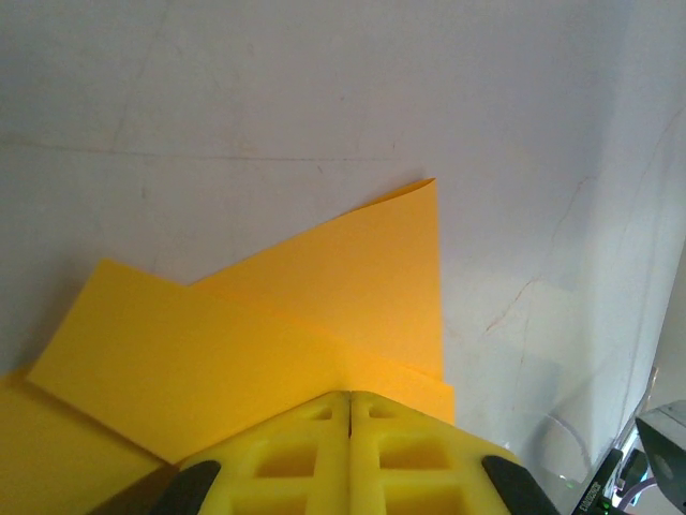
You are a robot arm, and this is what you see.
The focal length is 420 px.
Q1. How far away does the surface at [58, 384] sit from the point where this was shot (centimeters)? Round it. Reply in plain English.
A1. That's 5 centimetres.

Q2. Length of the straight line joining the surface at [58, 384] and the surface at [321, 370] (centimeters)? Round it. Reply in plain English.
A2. I'd say 5 centimetres.

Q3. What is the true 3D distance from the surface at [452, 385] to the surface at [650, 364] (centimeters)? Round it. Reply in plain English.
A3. 51 centimetres or so.

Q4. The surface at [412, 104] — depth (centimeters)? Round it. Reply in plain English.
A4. Maybe 9 centimetres.

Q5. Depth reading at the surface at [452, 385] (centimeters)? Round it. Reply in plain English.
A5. 13 centimetres, roughly.

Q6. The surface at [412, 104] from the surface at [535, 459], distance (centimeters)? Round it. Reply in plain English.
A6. approx 22 centimetres

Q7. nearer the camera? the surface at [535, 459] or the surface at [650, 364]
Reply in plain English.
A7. That's the surface at [535, 459].

